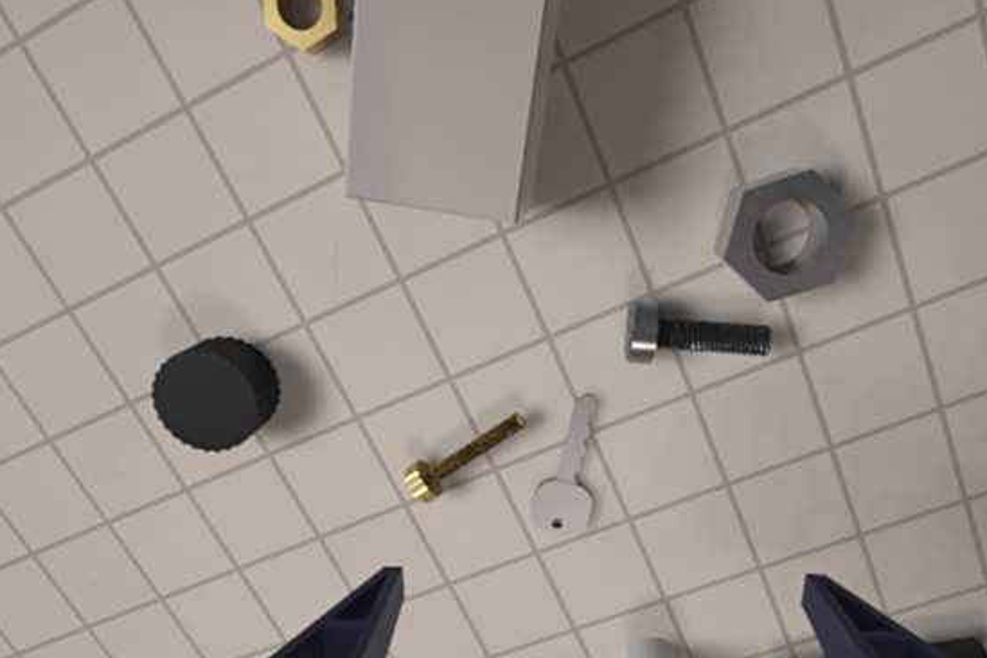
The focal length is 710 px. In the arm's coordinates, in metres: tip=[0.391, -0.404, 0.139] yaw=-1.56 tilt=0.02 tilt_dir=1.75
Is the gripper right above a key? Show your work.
Key: at (565, 488)
Going straight down, the gripper lands at: (590, 415)
Error right in the image ≈ -0.008 m
Error up in the image ≈ -0.026 m
Image right, in the arm's axes = (cos(yaw), sin(yaw)) = (cos(-1.56), sin(-1.56)) = (0.011, -1.000)
Image up, in the arm's axes = (-sin(yaw), cos(yaw)) = (1.000, 0.011)
Move = error right * image right + error up * image up = -0.008 * (0.011, -1.000) + (-0.026) * (1.000, 0.011) = (-0.026, 0.008) m
Goal = tip + move = (0.391, -0.404) + (-0.026, 0.008) = (0.365, -0.396) m
Length of the move = sqrt((-0.026)^2 + 0.008^2) = 0.027 m
Lined up (within 0.02 m)? 0.027 >= 0.02, so no
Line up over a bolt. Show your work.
Bolt: at (689, 335)
Going straight down, the gripper lands at: (590, 415)
Error right in the image ≈ 0.028 m
Error up in the image ≈ 0.031 m
Image right, in the arm's axes = (cos(yaw), sin(yaw)) = (cos(-1.56), sin(-1.56)) = (0.011, -1.000)
Image up, in the arm's axes = (-sin(yaw), cos(yaw)) = (1.000, 0.011)
Move = error right * image right + error up * image up = 0.028 * (0.011, -1.000) + 0.031 * (1.000, 0.011) = (0.031, -0.028) m
Goal = tip + move = (0.391, -0.404) + (0.031, -0.028) = (0.422, -0.432) m
Length of the move = sqrt(0.031^2 + (-0.028)^2) = 0.042 m
Lined up before moving (within 0.02 m)? 0.042 >= 0.02, so no
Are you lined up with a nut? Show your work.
Nut: at (817, 247)
Going straight down, the gripper lands at: (590, 415)
Error right in the image ≈ 0.062 m
Error up in the image ≈ 0.056 m
Image right, in the arm's axes = (cos(yaw), sin(yaw)) = (cos(-1.56), sin(-1.56)) = (0.011, -1.000)
Image up, in the arm's axes = (-sin(yaw), cos(yaw)) = (1.000, 0.011)
Move = error right * image right + error up * image up = 0.062 * (0.011, -1.000) + 0.056 * (1.000, 0.011) = (0.057, -0.061) m
Goal = tip + move = (0.391, -0.404) + (0.057, -0.061) = (0.448, -0.465) m
Length of the move = sqrt(0.057^2 + (-0.061)^2) = 0.083 m
Lined up (within 0.02 m)? 0.083 >= 0.02, so no
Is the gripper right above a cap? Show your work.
Cap: at (216, 392)
Going straight down, the gripper lands at: (590, 415)
Error right in the image ≈ -0.117 m
Error up in the image ≈ 0.011 m
Image right, in the arm's axes = (cos(yaw), sin(yaw)) = (cos(-1.56), sin(-1.56)) = (0.011, -1.000)
Image up, in the arm's axes = (-sin(yaw), cos(yaw)) = (1.000, 0.011)
Move = error right * image right + error up * image up = -0.117 * (0.011, -1.000) + 0.011 * (1.000, 0.011) = (0.010, 0.117) m
Goal = tip + move = (0.391, -0.404) + (0.010, 0.117) = (0.401, -0.287) m
Length of the move = sqrt(0.010^2 + 0.117^2) = 0.117 m
Lined up (within 0.02 m)? 0.117 >= 0.02, so no
